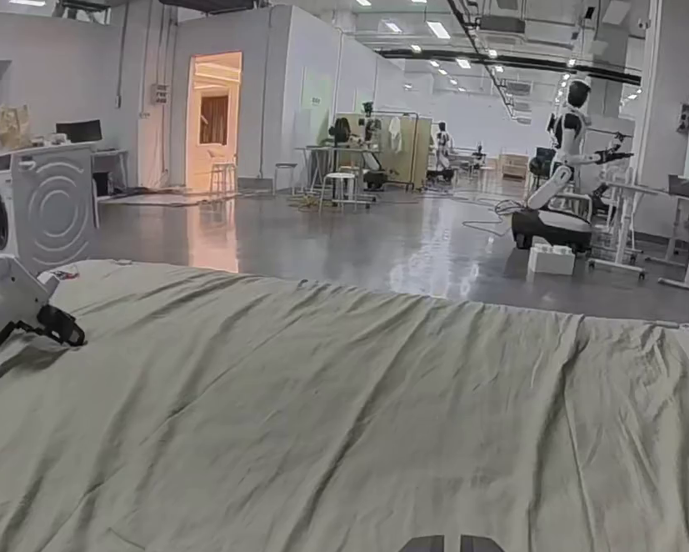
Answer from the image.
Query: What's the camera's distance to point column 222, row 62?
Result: 7173 millimetres
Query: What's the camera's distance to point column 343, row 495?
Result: 405 millimetres
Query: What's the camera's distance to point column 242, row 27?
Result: 6872 millimetres
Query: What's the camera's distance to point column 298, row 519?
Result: 375 millimetres
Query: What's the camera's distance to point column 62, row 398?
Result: 560 millimetres
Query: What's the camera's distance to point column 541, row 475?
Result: 418 millimetres
